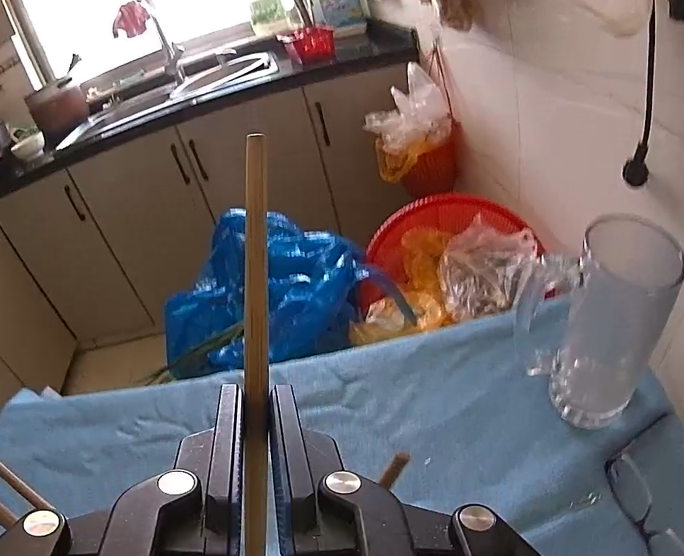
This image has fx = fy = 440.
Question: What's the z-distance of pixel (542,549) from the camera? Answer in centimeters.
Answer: 24.0

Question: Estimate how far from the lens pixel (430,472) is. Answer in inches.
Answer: 12.1

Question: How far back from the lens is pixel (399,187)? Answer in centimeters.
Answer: 132.8

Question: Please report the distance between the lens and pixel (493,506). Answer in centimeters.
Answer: 27.4

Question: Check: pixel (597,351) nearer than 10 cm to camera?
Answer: No.

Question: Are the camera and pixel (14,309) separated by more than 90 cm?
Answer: Yes.

